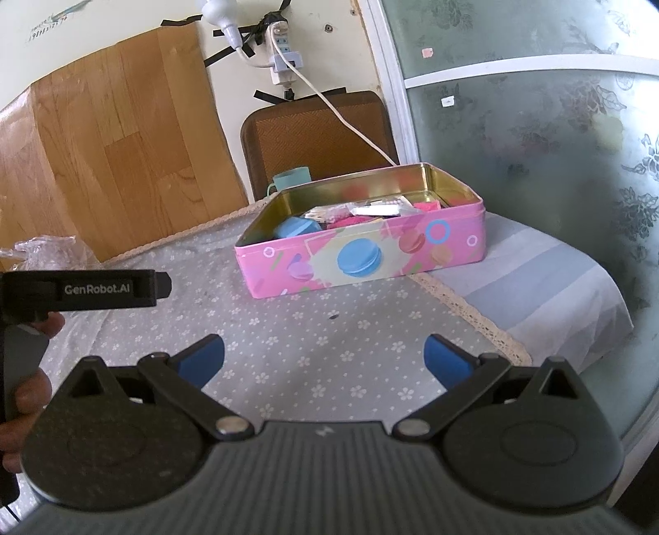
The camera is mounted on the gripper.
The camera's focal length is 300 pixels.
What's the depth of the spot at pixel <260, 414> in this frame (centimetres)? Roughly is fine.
Depth: 22 centimetres.
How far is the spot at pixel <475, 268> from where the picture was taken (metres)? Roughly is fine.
I'd estimate 0.31 metres.
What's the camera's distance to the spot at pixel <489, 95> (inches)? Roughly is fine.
Around 16 inches.
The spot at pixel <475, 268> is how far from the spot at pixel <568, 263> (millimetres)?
I'd say 125 millimetres.
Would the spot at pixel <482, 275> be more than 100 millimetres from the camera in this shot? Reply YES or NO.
YES
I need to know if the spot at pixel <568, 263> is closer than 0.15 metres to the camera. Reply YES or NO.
NO
